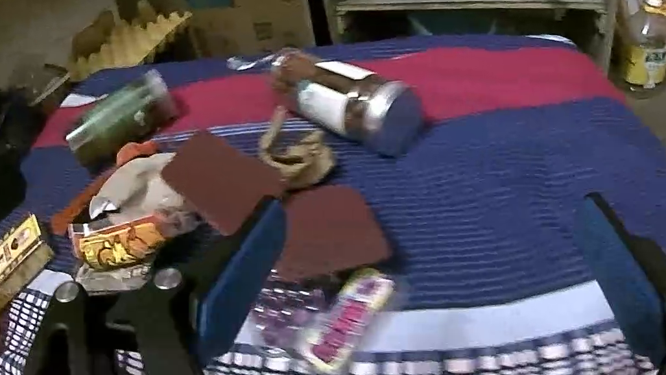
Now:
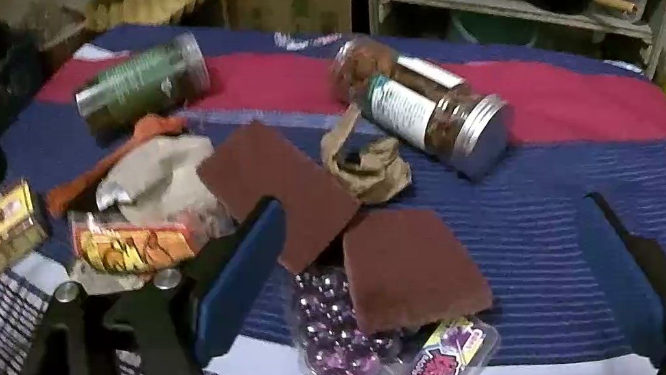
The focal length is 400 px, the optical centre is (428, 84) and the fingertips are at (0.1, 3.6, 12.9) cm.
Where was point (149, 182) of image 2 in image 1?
[129, 193]
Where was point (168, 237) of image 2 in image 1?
[142, 227]
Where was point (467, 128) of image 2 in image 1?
[371, 112]
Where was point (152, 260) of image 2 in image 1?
[133, 250]
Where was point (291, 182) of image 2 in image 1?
[231, 174]
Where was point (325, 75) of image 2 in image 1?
[268, 87]
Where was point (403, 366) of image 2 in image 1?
[326, 313]
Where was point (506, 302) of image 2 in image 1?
[412, 256]
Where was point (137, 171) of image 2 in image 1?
[119, 185]
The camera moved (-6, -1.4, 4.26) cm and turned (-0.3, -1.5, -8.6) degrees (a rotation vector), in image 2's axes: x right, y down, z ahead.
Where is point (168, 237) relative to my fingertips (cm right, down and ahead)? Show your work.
Match in image 1: (142, 227)
Lens distortion: significant, but it mostly cancels in the depth
Corrected for the turn = (142, 227) rotated by (0.3, 1.5, 8.6) degrees = (140, 179)
Parallax in y = 179 - 237 = -58 px
Pixels from centre = 179 - 84 = 95 px
Depth = (focal length · move down - pixels from centre · move ahead) / parallax = (400 · (-1.4) - 95 · 4.26) / (-58) = (-560 - 404.7) / (-58) = -964.7 / (-58) = 16.6 cm
Right of the camera ≈ -13.6 cm
Down from the camera ≈ 8.0 cm
Offset = (right, down, depth) - fingertips = (-13.6, 8.0, 16.6) - (0.1, 3.6, 12.9) = (-13.7, 4.4, 3.7) cm
Between the fingers? no
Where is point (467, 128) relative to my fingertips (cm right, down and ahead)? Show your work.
Match in image 1: (371, 112)
Lens distortion: small
Corrected for the turn = (371, 112) rotated by (0.3, 1.5, 8.6) degrees = (378, 102)
Parallax in x = 378 - 467 = -89 px
Pixels from centre = 378 - 428 = -50 px
Depth = (focal length · move right - pixels from centre · move ahead) / parallax = (400 · (-6) - (-50) · 4.26) / (-89) = (-2400 - (-213)) / (-89) = -2187 / (-89) = 24.6 cm
Right of the camera = (x - centre x) · depth / focal length = (467 - 428) · 24.6 / 400 = 2.4 cm
Down from the camera = (y - centre y) · depth / focal length = (128 - 84) · 24.6 / 400 = 2.7 cm
Offset = (right, down, depth) - fingertips = (2.4, 2.7, 24.6) - (0.1, 3.6, 12.9) = (2.3, -0.9, 11.7) cm
Between the fingers? no
